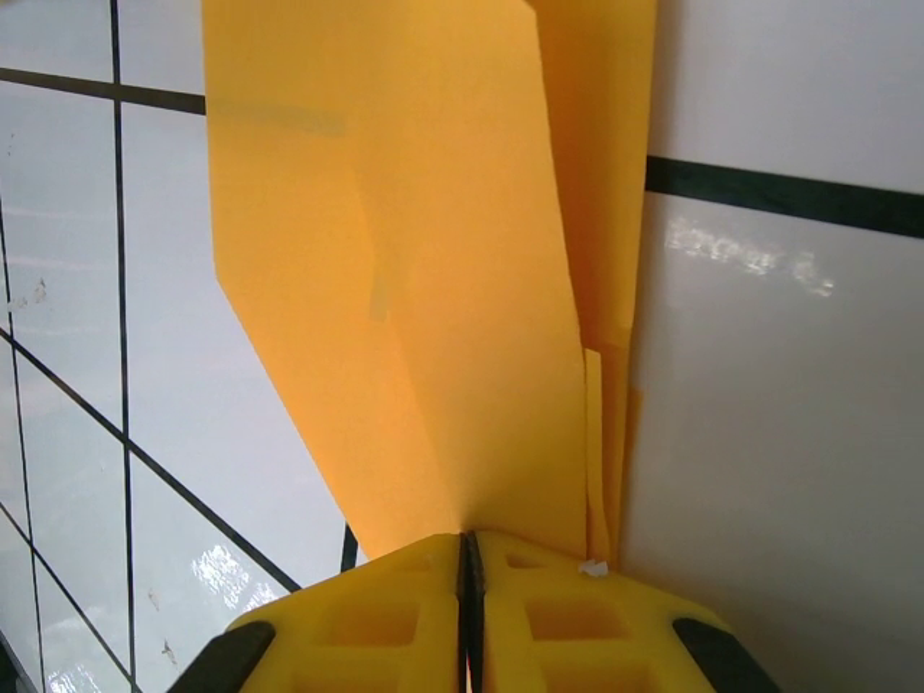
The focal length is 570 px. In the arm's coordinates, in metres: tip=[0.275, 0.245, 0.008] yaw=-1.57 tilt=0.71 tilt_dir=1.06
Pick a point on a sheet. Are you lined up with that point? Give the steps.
Sheet: at (403, 289)
Where the gripper would land if lowered vertically: (481, 558)
Offset right in the picture ≈ -0.011 m
Offset up in the picture ≈ 0.045 m
Picture right, in the arm's axes = (cos(yaw), sin(yaw)) = (cos(-1.57), sin(-1.57)) = (0.001, -1.000)
Picture up, in the arm's axes = (-sin(yaw), cos(yaw)) = (1.000, 0.001)
Move = offset right × picture right + offset up × picture up = -0.011 × (0.001, -1.000) + 0.045 × (1.000, 0.001) = (0.045, 0.011) m
New position = tip + move = (0.275, 0.245) + (0.045, 0.011) = (0.320, 0.256) m
Distance to move = √(0.045² + 0.011²) = 0.046 m
Lined up (within 0.02 m)? 0.046 ≥ 0.02, so no
